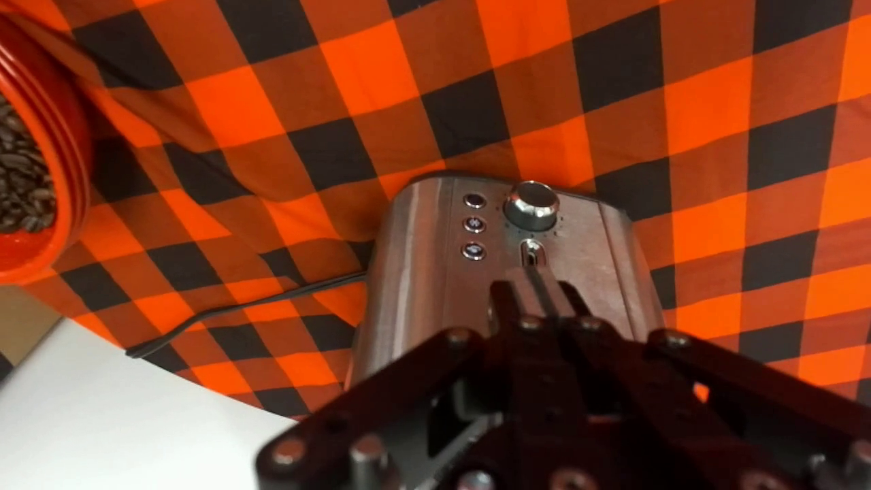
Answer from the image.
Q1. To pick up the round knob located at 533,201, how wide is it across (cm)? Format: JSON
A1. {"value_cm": 2.4}

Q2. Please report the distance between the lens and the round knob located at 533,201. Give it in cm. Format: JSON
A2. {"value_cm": 24.0}

